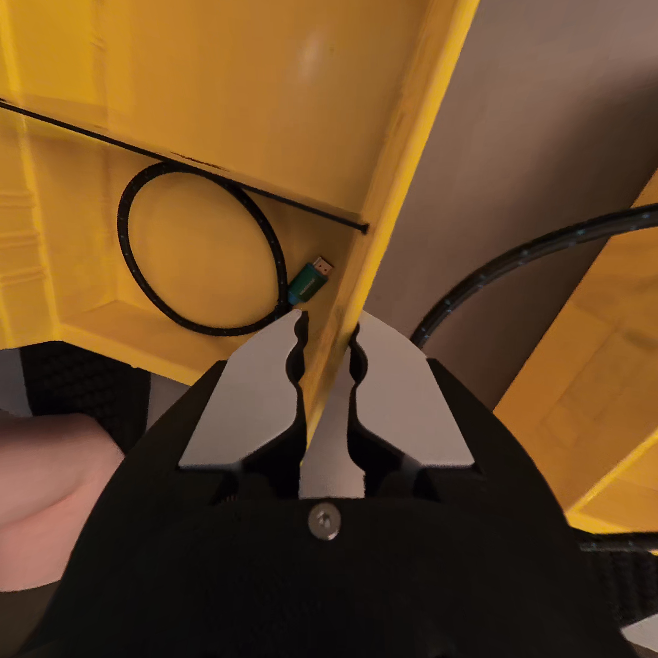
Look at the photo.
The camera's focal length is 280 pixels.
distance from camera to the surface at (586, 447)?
13.5 centimeters.
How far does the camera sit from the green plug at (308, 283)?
19.9 centimeters.
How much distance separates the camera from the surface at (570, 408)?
15.3 centimeters.
